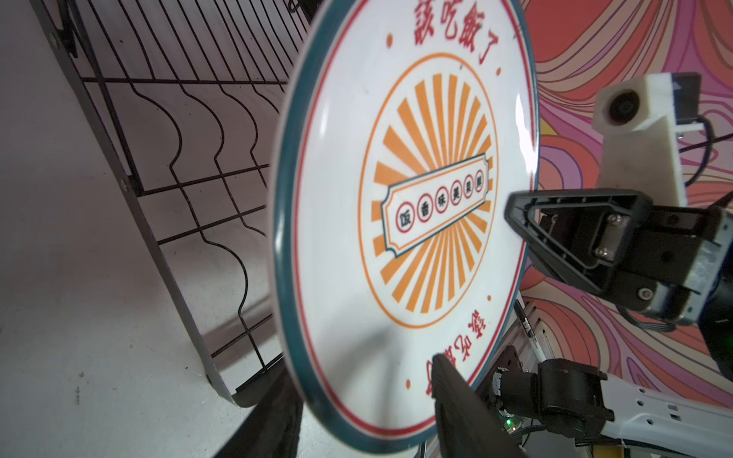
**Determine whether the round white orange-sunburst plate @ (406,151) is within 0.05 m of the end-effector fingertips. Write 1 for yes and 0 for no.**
0

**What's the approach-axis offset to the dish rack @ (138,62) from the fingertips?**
18.8 cm

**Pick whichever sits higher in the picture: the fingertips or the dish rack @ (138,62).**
The dish rack @ (138,62)

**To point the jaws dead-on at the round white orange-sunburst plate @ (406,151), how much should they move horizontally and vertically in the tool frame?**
Right by 1.5 cm / up by 6.8 cm

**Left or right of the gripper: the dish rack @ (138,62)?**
Left

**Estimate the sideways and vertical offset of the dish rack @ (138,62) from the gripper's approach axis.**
Left by 18.9 cm / up by 10.5 cm

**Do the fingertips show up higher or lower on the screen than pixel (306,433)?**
Higher

